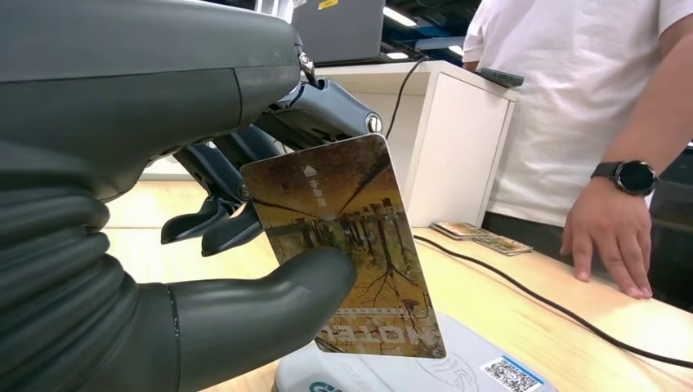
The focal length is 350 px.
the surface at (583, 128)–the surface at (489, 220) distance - 21.1 centimetres
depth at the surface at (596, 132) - 54.0 centimetres
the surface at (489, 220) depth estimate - 65.1 centimetres
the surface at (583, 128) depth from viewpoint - 54.5 centimetres
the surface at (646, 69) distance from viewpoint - 51.0 centimetres
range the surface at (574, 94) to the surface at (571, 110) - 2.5 centimetres
